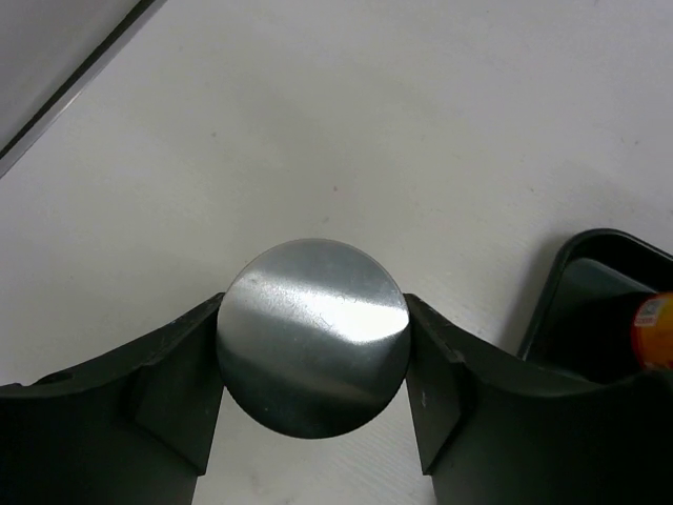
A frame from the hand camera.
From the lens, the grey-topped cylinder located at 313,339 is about 11.5 centimetres away.
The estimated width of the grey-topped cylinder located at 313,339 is 5.5 centimetres.
